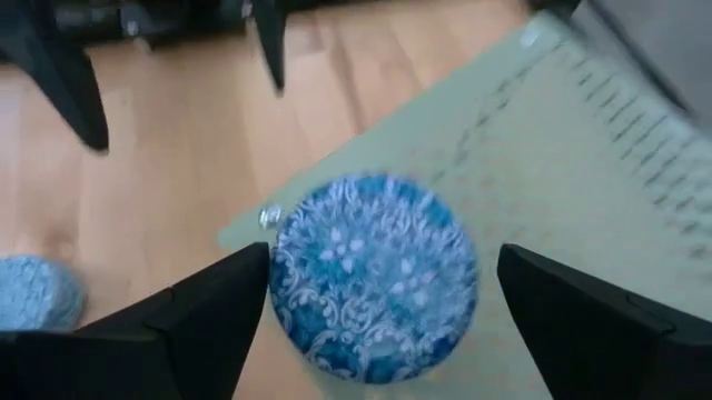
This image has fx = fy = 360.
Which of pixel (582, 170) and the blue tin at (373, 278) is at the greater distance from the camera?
Pixel (582, 170)

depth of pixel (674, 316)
Around 6.5 centimetres

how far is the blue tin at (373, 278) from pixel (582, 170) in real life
Around 12.5 centimetres

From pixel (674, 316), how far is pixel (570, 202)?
Around 10.1 centimetres

